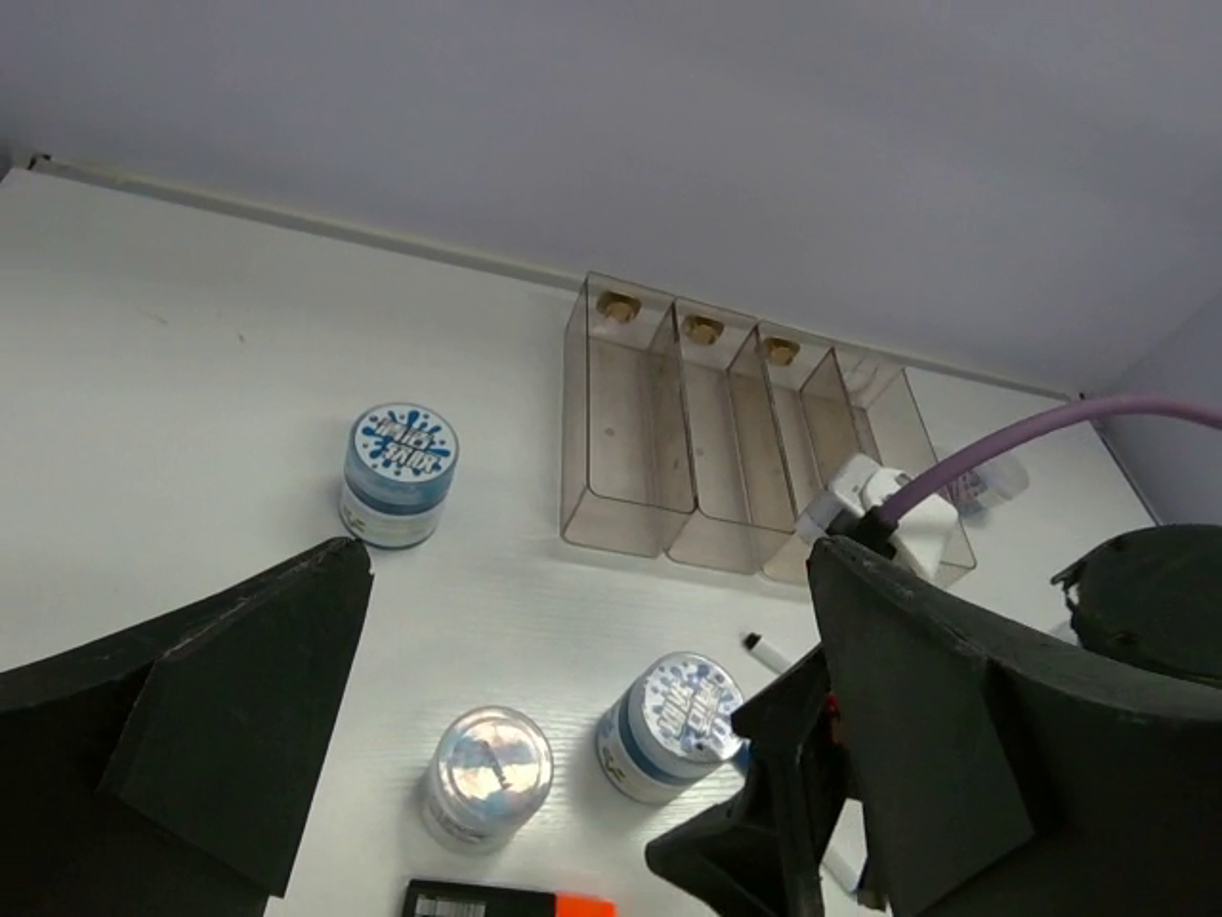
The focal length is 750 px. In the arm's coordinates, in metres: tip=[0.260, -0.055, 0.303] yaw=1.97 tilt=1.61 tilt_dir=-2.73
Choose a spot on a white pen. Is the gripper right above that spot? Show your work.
White pen: at (770, 658)
Going straight down, the gripper lands at: (399, 885)
Gap right in the picture ≈ 0.223 m
Gap up in the picture ≈ 0.156 m
Picture right, in the arm's axes = (cos(yaw), sin(yaw)) = (cos(1.97), sin(1.97)) = (-0.389, 0.921)
Picture up, in the arm's axes = (-sin(yaw), cos(yaw)) = (-0.921, -0.389)
Move = gap right * picture right + gap up * picture up = 0.223 * (-0.389, 0.921) + 0.156 * (-0.921, -0.389) = (-0.230, 0.145) m
Target = tip + move = (0.260, -0.055) + (-0.230, 0.145) = (0.030, 0.090) m
Length of the move = sqrt((-0.230)^2 + 0.145^2) = 0.272 m
Lined up (within 0.02 m)? 0.272 >= 0.02, so no
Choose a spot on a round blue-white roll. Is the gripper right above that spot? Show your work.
Round blue-white roll: at (401, 463)
Going straight down, the gripper lands at: (399, 885)
Gap right in the picture ≈ -0.044 m
Gap up in the picture ≈ 0.200 m
Picture right, in the arm's axes = (cos(yaw), sin(yaw)) = (cos(1.97), sin(1.97)) = (-0.389, 0.921)
Picture up, in the arm's axes = (-sin(yaw), cos(yaw)) = (-0.921, -0.389)
Move = gap right * picture right + gap up * picture up = -0.044 * (-0.389, 0.921) + 0.200 * (-0.921, -0.389) = (-0.167, -0.118) m
Target = tip + move = (0.260, -0.055) + (-0.167, -0.118) = (0.093, -0.173) m
Length of the move = sqrt((-0.167)^2 + (-0.118)^2) = 0.204 m
Lined up (within 0.02 m)? 0.204 >= 0.02, so no
